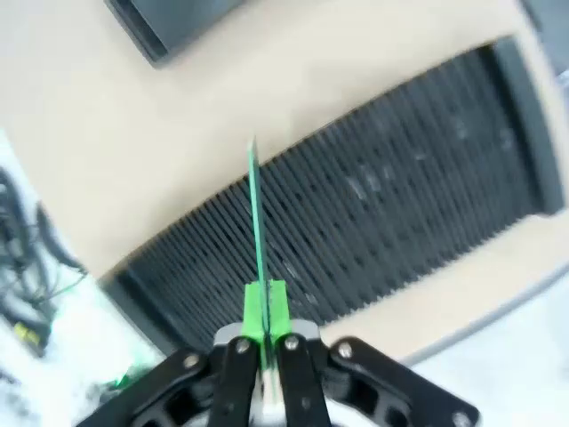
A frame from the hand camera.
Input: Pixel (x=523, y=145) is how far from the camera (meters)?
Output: 0.229 meters
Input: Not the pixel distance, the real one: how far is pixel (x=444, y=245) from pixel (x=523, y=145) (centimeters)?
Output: 12.4 centimeters
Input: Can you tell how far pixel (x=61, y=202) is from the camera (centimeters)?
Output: 33.3 centimeters
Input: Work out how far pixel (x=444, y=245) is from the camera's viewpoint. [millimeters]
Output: 288 millimeters
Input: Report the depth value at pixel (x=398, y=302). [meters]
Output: 0.334 meters
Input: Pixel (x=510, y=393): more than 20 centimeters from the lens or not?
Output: yes
